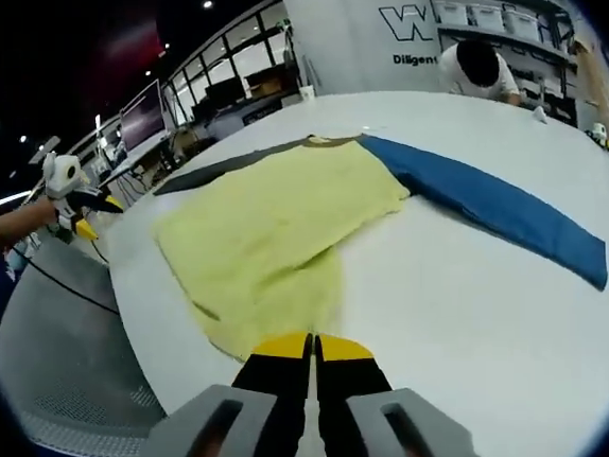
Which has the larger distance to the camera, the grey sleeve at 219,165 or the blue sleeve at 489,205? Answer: the grey sleeve
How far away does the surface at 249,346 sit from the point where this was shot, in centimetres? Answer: 15.0 cm
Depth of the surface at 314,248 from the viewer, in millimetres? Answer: 205 mm
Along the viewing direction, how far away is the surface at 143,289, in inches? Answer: 9.3 in
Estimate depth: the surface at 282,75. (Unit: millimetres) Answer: 2417 mm
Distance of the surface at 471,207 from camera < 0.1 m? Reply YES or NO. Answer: NO
